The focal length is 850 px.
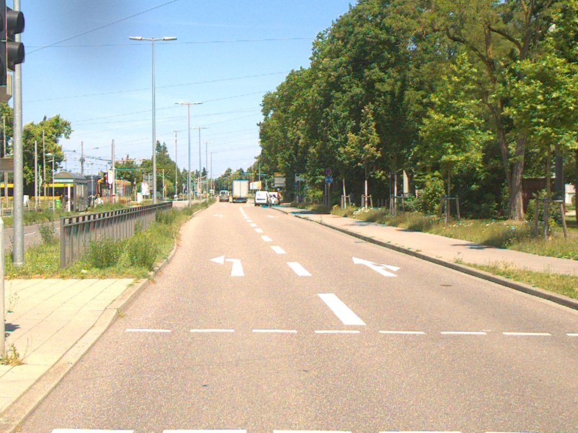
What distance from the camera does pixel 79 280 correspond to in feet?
45.1

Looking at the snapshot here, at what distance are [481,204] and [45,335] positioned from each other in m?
36.2

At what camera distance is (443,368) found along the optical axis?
752 centimetres

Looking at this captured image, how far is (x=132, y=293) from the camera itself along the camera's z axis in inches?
467

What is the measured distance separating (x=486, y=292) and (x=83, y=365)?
7991mm

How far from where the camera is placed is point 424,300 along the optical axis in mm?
12258

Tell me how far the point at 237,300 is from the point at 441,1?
30823mm

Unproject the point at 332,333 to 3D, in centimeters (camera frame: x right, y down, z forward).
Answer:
(47, 121, 928)

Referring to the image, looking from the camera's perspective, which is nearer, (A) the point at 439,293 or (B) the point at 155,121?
(A) the point at 439,293

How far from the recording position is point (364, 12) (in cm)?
6052

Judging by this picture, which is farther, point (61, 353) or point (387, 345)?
point (387, 345)

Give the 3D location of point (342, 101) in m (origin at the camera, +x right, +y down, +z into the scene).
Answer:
(3.77, -7.73, 59.73)

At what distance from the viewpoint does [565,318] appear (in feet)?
35.1

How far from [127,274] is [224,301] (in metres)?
2.99

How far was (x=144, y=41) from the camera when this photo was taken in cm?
4079

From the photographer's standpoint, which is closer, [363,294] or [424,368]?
[424,368]

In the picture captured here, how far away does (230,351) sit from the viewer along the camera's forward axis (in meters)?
8.23

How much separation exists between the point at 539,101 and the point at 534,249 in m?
3.52

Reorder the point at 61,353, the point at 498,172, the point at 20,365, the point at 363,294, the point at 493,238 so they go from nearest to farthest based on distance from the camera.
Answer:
the point at 20,365
the point at 61,353
the point at 363,294
the point at 493,238
the point at 498,172

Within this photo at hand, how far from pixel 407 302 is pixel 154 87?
30.9 m

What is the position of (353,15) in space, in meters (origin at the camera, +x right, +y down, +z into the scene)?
(4.77, -14.27, 62.96)

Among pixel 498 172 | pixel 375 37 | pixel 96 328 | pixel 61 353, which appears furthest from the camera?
pixel 375 37

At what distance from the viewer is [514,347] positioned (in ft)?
28.5
